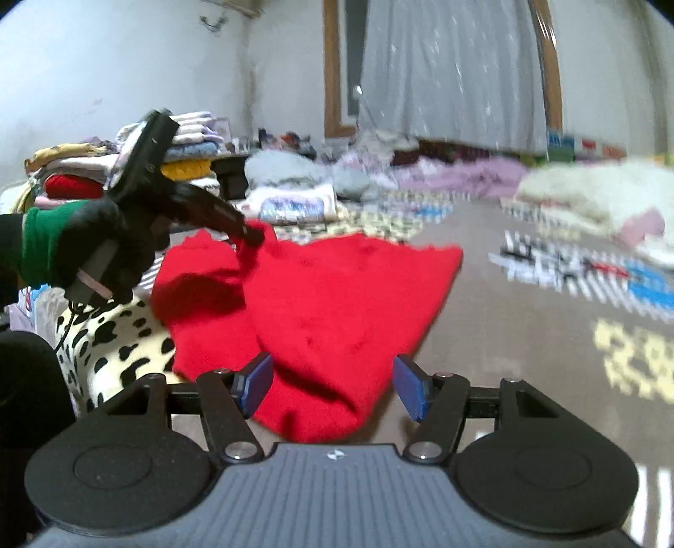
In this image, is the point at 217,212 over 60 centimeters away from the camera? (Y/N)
N

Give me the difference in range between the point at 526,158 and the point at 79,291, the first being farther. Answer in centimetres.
approximately 121.3 centimeters

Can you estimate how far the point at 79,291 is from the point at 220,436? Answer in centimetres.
approximately 24.6 centimeters

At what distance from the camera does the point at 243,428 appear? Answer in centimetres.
approximately 6.4 centimeters

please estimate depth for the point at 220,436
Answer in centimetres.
approximately 6.0 centimeters

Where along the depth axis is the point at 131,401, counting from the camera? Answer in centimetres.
approximately 6.6 centimeters

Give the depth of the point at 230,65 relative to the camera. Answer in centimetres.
approximately 195.2 centimeters

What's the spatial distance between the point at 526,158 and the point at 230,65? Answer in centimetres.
approximately 223.6 centimeters

